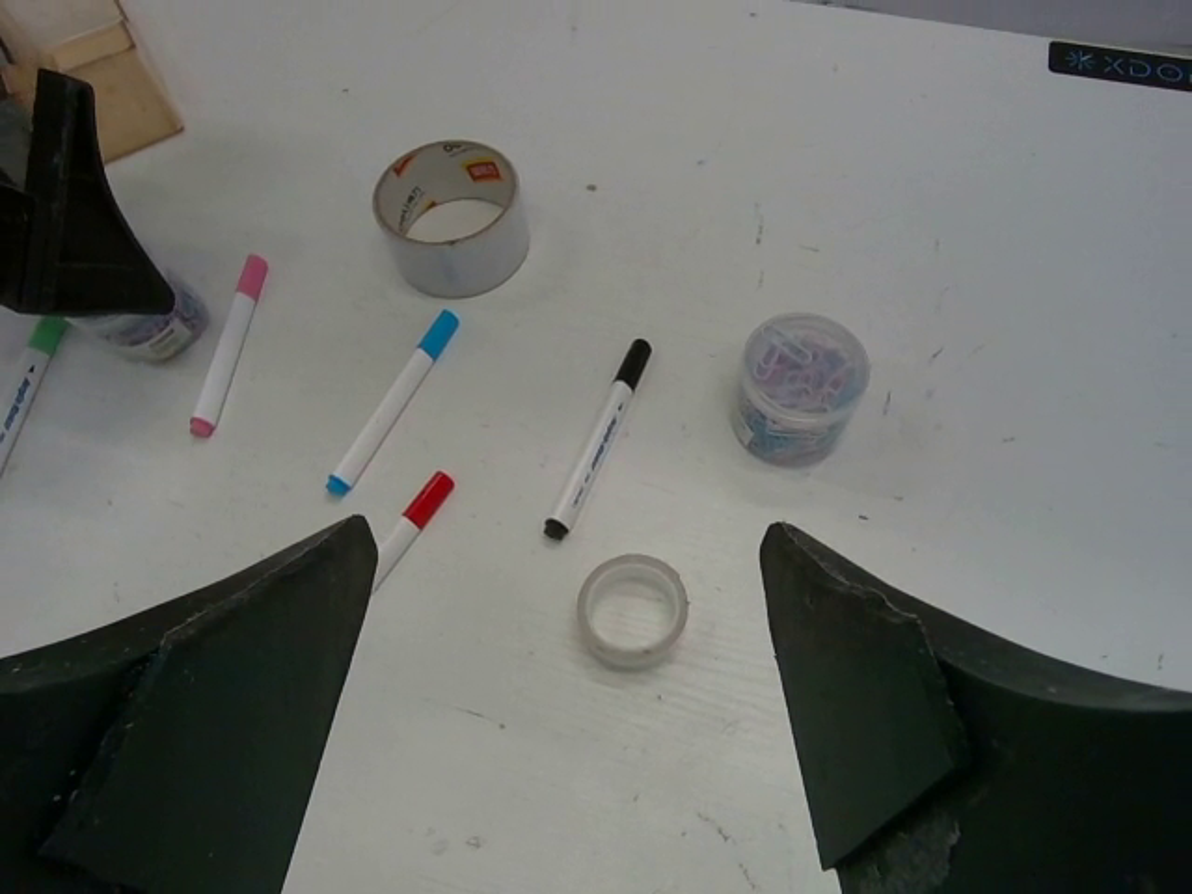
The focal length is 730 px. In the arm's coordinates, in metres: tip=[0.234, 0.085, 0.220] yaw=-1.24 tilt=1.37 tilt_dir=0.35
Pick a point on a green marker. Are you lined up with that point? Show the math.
Green marker: pixel (43, 343)
Going straight down, the gripper lands at: (612, 703)
Offset right in the image ≈ -0.341 m
Offset up in the image ≈ 0.202 m
Image right, in the arm's axes = (cos(yaw), sin(yaw)) = (cos(-1.24), sin(-1.24)) = (0.325, -0.946)
Image up, in the arm's axes = (-sin(yaw), cos(yaw)) = (0.946, 0.325)
Move = offset right × image right + offset up × image up = -0.341 × (0.325, -0.946) + 0.202 × (0.946, 0.325) = (0.080, 0.388) m
New position = tip + move = (0.234, 0.085) + (0.080, 0.388) = (0.314, 0.473) m
Distance to move = √(0.080² + 0.388²) = 0.396 m
Lined up (within 0.02 m)? 0.396 ≥ 0.02, so no
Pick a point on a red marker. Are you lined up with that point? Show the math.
Red marker: pixel (416, 516)
Going straight down, the gripper lands at: (612, 703)
Offset right in the image ≈ -0.100 m
Offset up in the image ≈ 0.088 m
Image right, in the arm's axes = (cos(yaw), sin(yaw)) = (cos(-1.24), sin(-1.24)) = (0.325, -0.946)
Image up, in the arm's axes = (-sin(yaw), cos(yaw)) = (0.946, 0.325)
Move = offset right × image right + offset up × image up = -0.100 × (0.325, -0.946) + 0.088 × (0.946, 0.325) = (0.051, 0.123) m
New position = tip + move = (0.234, 0.085) + (0.051, 0.123) = (0.285, 0.208) m
Distance to move = √(0.051² + 0.123²) = 0.133 m
Lined up (within 0.02 m)? 0.133 ≥ 0.02, so no
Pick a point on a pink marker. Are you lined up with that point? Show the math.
Pink marker: pixel (205, 419)
Going straight down, the gripper lands at: (612, 703)
Offset right in the image ≈ -0.224 m
Offset up in the image ≈ 0.147 m
Image right, in the arm's axes = (cos(yaw), sin(yaw)) = (cos(-1.24), sin(-1.24)) = (0.325, -0.946)
Image up, in the arm's axes = (-sin(yaw), cos(yaw)) = (0.946, 0.325)
Move = offset right × image right + offset up × image up = -0.224 × (0.325, -0.946) + 0.147 × (0.946, 0.325) = (0.066, 0.260) m
New position = tip + move = (0.234, 0.085) + (0.066, 0.260) = (0.300, 0.345) m
Distance to move = √(0.066² + 0.260²) = 0.268 m
Lined up (within 0.02 m)? 0.268 ≥ 0.02, so no
